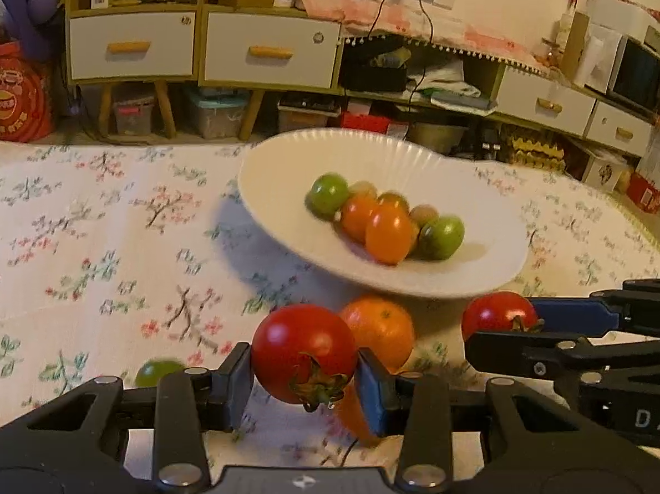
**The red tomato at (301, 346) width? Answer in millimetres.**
Edge to edge, the red tomato at (301, 346) spans 36 millimetres.

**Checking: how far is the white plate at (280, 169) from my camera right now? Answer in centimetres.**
The white plate at (280, 169) lies at roughly 30.7 centimetres from the camera.

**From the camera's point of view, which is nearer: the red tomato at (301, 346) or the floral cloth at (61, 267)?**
Of the red tomato at (301, 346) and the floral cloth at (61, 267), the camera is closer to the red tomato.

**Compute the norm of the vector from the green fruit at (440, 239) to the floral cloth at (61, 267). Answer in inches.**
The vector from the green fruit at (440, 239) to the floral cloth at (61, 267) has a length of 10.0 inches.

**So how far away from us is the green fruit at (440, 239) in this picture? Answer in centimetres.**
The green fruit at (440, 239) has a depth from the camera of 26.9 centimetres.

